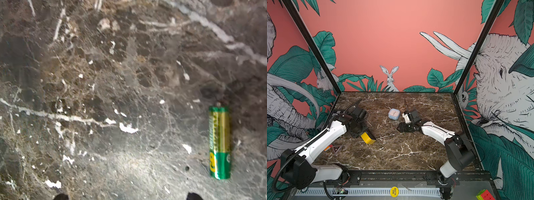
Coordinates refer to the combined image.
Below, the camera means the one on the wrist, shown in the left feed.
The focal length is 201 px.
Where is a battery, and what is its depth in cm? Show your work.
Pixel: (219, 142)
Opposite edges: (209, 142), (231, 142)
Size in the image = 231 − 209 = 22 px
Actual size ≈ 1.5 cm
Depth = focal length × actual size / size in the image = 201 × 1.5 / 22 = 13.7 cm
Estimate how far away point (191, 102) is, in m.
0.162
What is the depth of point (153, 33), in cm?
17.9
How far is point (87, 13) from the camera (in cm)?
22.1
